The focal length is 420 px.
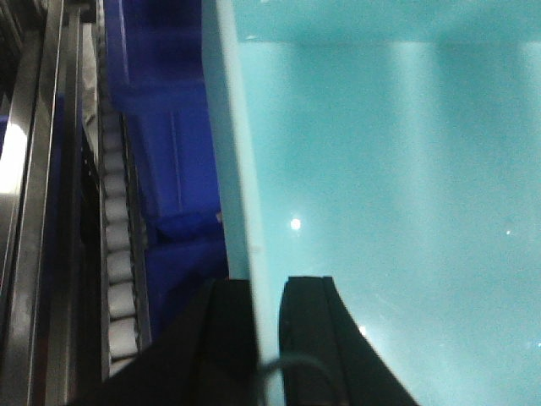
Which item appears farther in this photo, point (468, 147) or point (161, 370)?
point (468, 147)

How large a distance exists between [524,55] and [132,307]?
1.292 feet

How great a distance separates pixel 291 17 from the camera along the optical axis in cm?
20.7

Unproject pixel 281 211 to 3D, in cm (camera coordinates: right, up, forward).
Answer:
(1.1, -1.4, 21.2)

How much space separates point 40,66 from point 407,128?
21.83 inches

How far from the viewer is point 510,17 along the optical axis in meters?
0.224

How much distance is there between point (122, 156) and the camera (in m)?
0.540

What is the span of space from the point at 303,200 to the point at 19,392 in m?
0.300

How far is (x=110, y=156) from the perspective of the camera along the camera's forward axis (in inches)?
21.44

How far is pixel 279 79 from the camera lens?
0.734 feet

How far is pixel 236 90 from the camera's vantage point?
122 mm

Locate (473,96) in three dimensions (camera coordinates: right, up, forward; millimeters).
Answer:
(122, 50, 241)

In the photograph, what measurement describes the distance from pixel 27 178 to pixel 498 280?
17.84 inches

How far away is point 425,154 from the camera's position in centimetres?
22.6

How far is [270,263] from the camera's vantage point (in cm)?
20.4

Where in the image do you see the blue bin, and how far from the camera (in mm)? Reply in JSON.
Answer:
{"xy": [389, 170], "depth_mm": 220}

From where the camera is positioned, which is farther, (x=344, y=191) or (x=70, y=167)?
(x=70, y=167)
